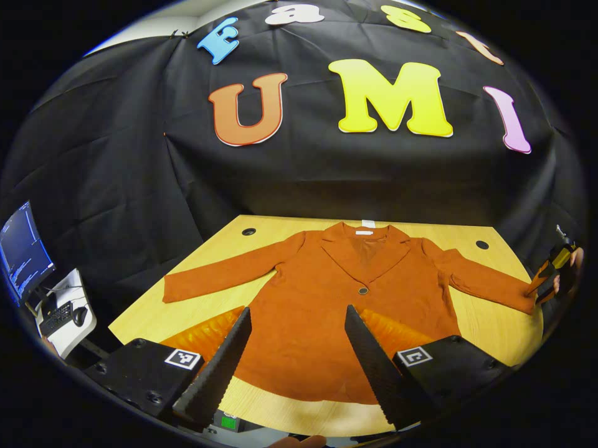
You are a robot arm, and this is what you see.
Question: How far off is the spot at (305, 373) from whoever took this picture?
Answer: 8.8 inches

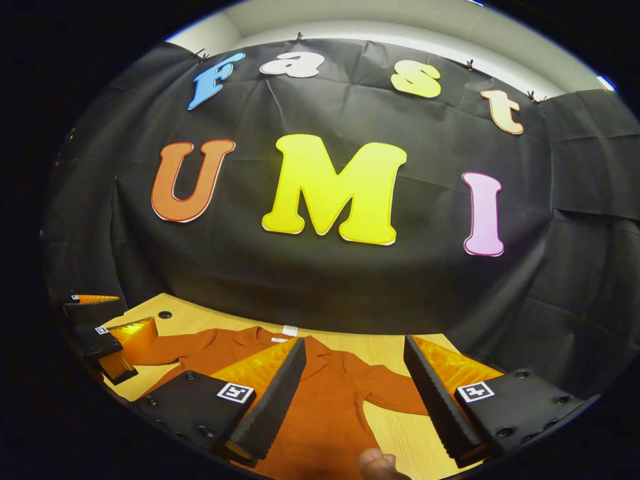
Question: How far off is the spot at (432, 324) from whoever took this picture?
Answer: 24.0 inches

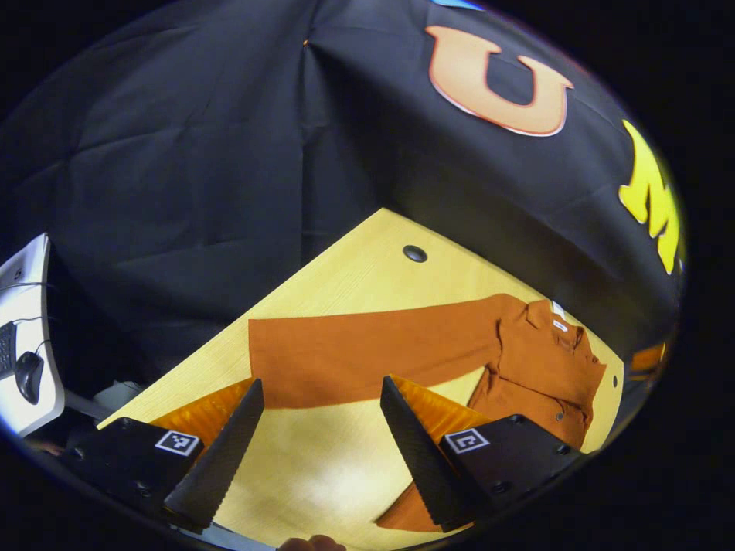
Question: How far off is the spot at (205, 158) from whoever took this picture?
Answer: 15.5 inches

